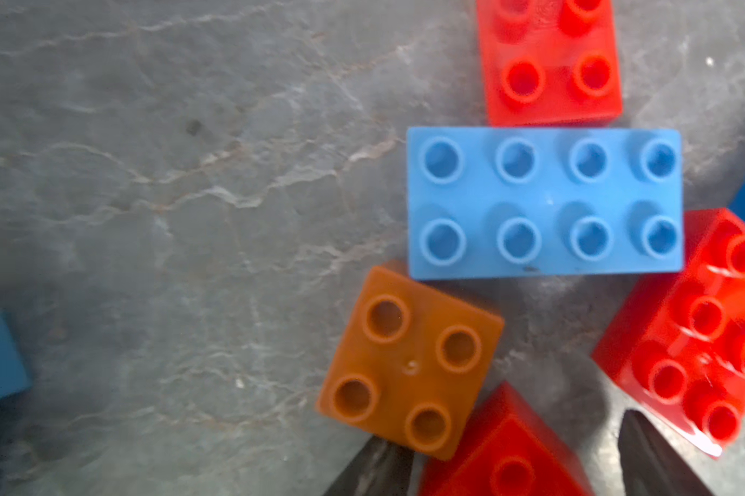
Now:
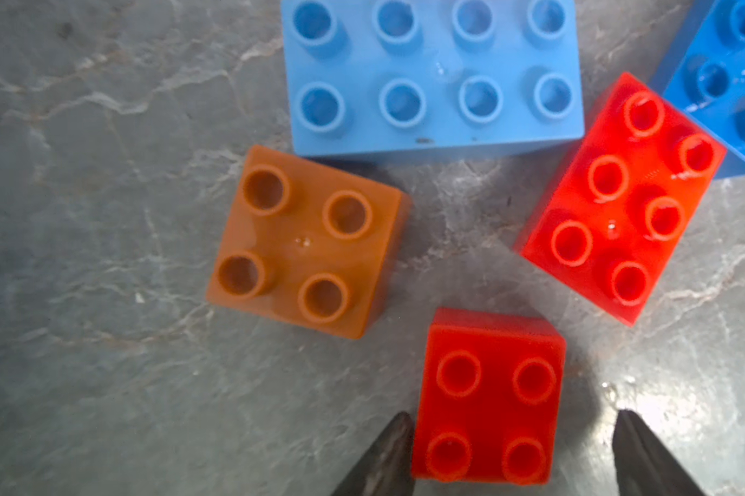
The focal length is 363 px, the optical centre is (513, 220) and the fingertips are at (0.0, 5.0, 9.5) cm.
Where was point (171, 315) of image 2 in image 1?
[268, 401]
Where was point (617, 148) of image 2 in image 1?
[715, 286]
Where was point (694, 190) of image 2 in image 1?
out of view
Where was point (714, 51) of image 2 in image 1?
out of view
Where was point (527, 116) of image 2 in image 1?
[632, 254]
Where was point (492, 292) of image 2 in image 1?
[568, 397]
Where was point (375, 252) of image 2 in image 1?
[477, 381]
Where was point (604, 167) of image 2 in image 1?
[703, 307]
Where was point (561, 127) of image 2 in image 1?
[663, 264]
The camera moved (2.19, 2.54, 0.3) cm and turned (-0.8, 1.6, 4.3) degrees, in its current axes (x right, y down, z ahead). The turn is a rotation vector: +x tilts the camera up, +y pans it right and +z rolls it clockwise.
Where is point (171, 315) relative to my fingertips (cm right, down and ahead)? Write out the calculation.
Match in image 1: (268, 401)
Lens distortion: small
With the camera's turn undone = (268, 401) rotated by (0.8, -1.6, -4.3) degrees = (269, 416)
Parallax in y = 416 − 315 = 101 px
Pixels from centre = 416 − 220 = 196 px
Depth = (focal length × move down − pixels from centre × move ahead) / parallax = (363 × 2.54 − 196 × 0.3) / 101 = (922.02 − 58.8) / 101 = 863.22 / 101 = 8.5 cm
Right of the camera = (x − centre x) × depth / focal length = (171 − 513) × 8.5 / 363 = -8.0 cm
Down from the camera = (y − centre y) × depth / focal length = (315 − 220) × 8.5 / 363 = 2.2 cm
Offset = (right, down, depth) − fingertips = (-8.0, 2.2, 8.5) − (0.0, 5.0, 9.5) = (-8.0, -2.8, -1.0) cm
Between the fingers? no
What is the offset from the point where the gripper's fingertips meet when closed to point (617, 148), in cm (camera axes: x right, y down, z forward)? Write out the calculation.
Match in image 1: (715, 286)
Lens distortion: small
With the camera's turn undone = (715, 286) rotated by (0.8, -1.6, -4.3) degrees = (706, 265)
Parallax in y = 265 − 148 = 117 px
Pixels from centre = 265 − 220 = 45 px
Depth = (focal length × move down − pixels from centre × move ahead) / parallax = (363 × 2.54 − 45 × 0.3) / 117 = (922.02 − 13.5) / 117 = 908.52 / 117 = 7.8 cm
Right of the camera = (x − centre x) × depth / focal length = (617 − 513) × 7.8 / 363 = 2.2 cm
Down from the camera = (y − centre y) × depth / focal length = (148 − 220) × 7.8 / 363 = -1.5 cm
Offset = (right, down, depth) − fingertips = (2.2, -1.5, 7.8) − (0.0, 5.0, 9.5) = (2.2, -6.5, -1.7) cm
Between the fingers? no
